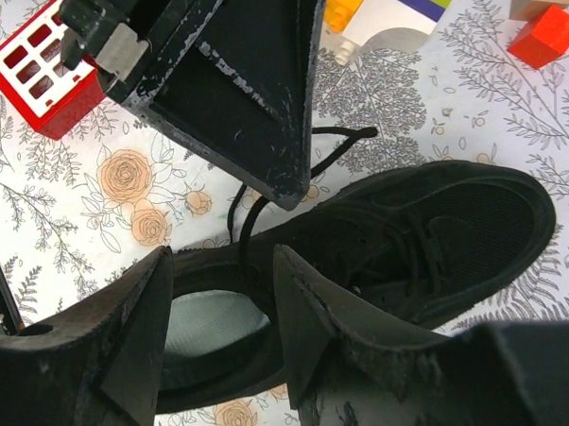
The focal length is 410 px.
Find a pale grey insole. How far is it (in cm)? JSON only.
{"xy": [207, 323], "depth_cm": 24.0}
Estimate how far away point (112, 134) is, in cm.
30.2
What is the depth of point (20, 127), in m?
0.308
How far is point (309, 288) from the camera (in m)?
0.099
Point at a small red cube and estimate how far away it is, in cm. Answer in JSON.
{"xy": [545, 34], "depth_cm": 26.1}
